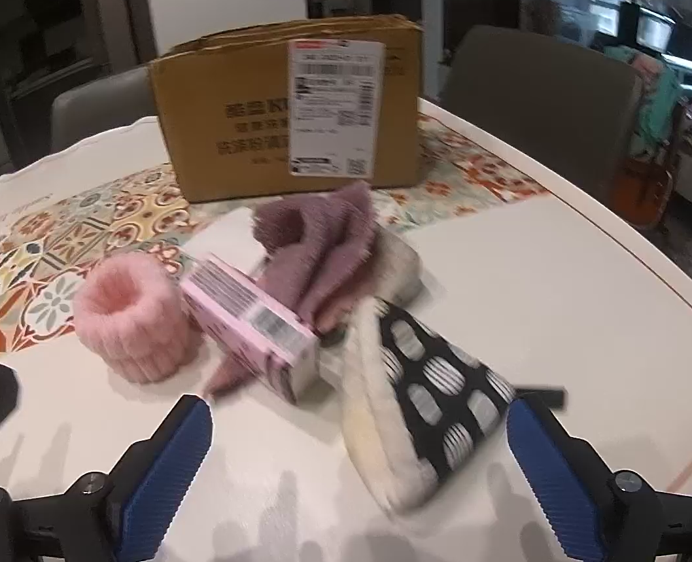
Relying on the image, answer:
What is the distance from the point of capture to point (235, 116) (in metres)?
0.314

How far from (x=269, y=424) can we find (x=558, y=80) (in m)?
0.517

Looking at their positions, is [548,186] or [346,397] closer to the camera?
[346,397]

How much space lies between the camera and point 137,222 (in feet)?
1.192

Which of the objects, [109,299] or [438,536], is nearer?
[438,536]

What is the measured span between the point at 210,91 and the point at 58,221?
0.267 meters

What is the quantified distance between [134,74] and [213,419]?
76.4cm

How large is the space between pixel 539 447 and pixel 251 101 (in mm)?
316

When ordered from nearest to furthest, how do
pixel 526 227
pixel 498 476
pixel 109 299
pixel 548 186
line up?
pixel 498 476 < pixel 109 299 < pixel 526 227 < pixel 548 186

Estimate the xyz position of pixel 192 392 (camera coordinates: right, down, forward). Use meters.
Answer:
(-0.088, 0.063, 0.212)

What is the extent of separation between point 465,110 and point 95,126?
70.2cm

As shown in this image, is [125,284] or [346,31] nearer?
[125,284]

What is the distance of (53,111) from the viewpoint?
625mm

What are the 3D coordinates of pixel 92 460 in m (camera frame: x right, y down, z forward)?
(-0.143, 0.100, 0.178)

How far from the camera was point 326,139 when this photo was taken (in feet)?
1.085

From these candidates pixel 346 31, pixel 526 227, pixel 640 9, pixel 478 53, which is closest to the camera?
pixel 346 31

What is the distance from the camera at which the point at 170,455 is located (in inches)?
3.31

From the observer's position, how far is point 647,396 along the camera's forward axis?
0.181 metres

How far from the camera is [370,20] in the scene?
374 millimetres

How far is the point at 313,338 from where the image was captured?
0.171m

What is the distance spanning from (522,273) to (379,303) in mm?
138

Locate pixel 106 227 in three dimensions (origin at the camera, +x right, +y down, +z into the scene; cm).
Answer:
(-24.9, -5.6, 36.5)

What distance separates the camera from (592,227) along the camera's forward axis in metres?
0.306
